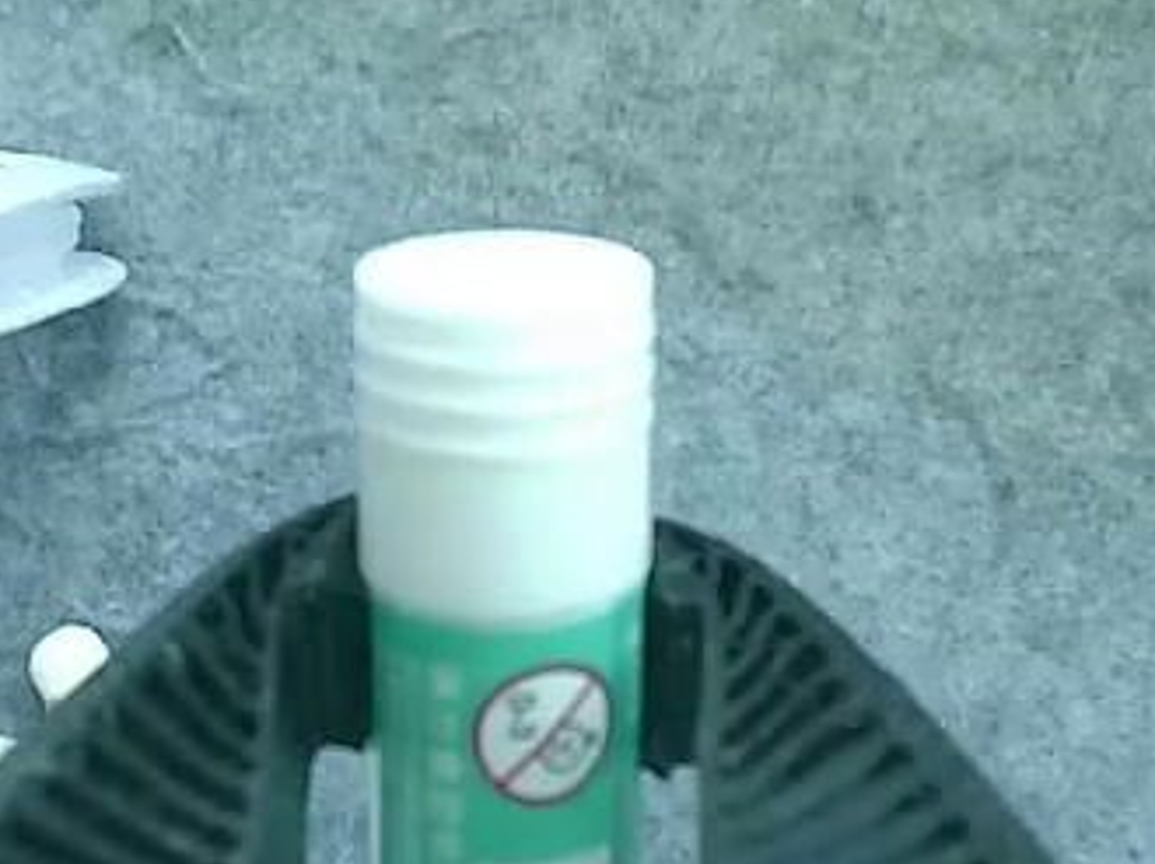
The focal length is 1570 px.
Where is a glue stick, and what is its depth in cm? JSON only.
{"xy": [498, 341], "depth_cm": 11.0}
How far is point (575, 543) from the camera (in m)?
0.114
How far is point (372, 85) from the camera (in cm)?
27.4
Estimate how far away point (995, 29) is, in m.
0.276
